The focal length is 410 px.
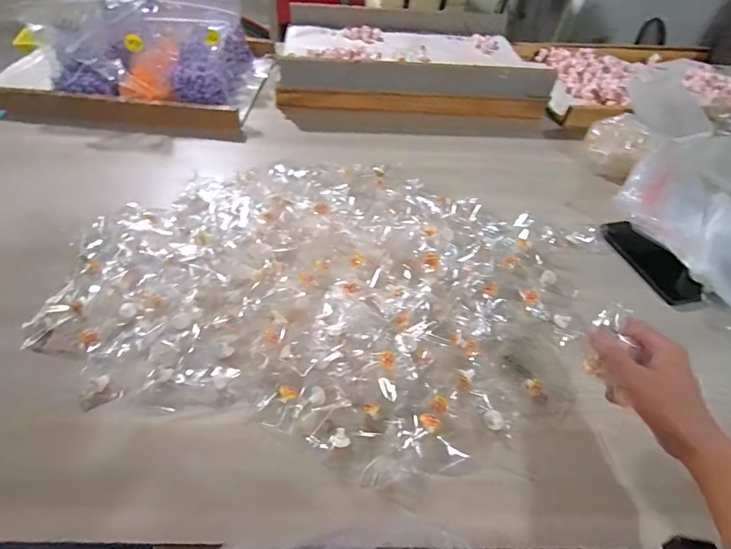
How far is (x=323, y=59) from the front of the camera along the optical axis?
2.769 feet

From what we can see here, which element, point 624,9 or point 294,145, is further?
point 624,9

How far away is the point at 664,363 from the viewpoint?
0.382m

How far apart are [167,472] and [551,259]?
0.572 meters

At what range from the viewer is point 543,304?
58.5cm

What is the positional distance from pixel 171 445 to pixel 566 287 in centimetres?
53.7

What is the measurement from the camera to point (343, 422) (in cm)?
44.1

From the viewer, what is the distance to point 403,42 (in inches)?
41.05

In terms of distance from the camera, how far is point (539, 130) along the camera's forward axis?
3.066ft

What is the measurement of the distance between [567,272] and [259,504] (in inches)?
19.84

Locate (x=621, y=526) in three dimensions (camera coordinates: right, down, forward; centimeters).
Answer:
(23.9, 23.7, 40.7)

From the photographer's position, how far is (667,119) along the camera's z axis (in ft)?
2.870

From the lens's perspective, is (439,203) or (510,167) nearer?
(439,203)

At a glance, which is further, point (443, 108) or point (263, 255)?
point (443, 108)

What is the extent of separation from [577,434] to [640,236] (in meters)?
0.374

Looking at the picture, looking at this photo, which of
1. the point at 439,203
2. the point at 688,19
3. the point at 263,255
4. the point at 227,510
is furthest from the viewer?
the point at 688,19

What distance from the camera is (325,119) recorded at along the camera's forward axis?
0.942m

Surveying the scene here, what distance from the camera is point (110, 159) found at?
0.746 m

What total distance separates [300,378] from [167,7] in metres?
0.852

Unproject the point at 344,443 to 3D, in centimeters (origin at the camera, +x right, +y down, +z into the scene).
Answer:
(-2.3, 17.4, 42.5)

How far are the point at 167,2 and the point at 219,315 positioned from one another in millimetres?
750

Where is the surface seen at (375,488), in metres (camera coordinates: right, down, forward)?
(0.008, 0.211, 0.409)

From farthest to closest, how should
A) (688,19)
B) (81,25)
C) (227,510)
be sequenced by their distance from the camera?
1. (688,19)
2. (81,25)
3. (227,510)
